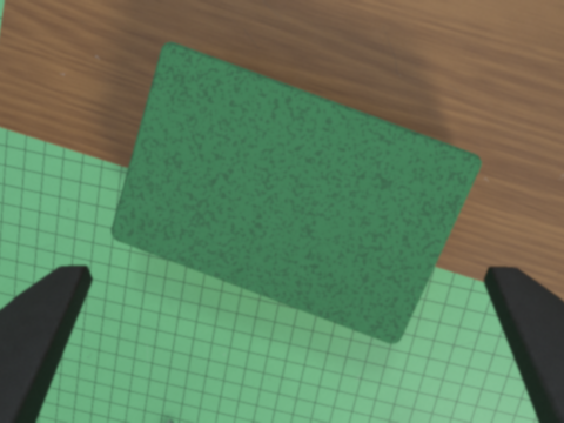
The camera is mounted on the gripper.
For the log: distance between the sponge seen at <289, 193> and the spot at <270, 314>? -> 2.7 inches
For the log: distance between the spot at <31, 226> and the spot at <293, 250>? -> 4.9 inches
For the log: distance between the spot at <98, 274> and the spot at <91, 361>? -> 1.7 inches
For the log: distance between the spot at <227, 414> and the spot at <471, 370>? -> 4.4 inches
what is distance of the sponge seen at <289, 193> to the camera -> 6.4 inches
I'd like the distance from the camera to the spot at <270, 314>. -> 8.2 inches
